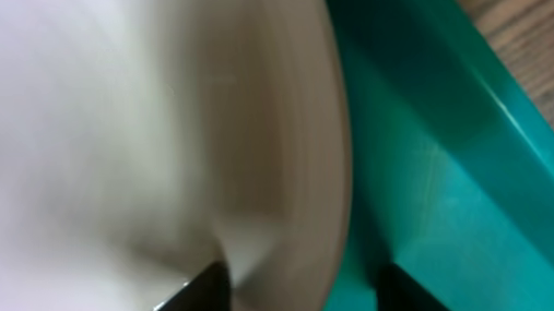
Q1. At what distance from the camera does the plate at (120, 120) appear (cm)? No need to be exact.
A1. Approximately 8 centimeters.

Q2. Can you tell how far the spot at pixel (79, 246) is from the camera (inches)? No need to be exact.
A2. Roughly 4 inches from the viewpoint.

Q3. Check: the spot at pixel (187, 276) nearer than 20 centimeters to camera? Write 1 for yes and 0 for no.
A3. 1

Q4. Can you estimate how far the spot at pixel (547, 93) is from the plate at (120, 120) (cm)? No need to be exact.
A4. roughly 10 centimeters

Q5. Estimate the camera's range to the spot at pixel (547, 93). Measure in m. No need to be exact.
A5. The depth is 0.07 meters.

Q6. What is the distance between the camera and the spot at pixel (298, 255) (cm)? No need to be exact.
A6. The spot at pixel (298, 255) sits about 9 centimeters away.

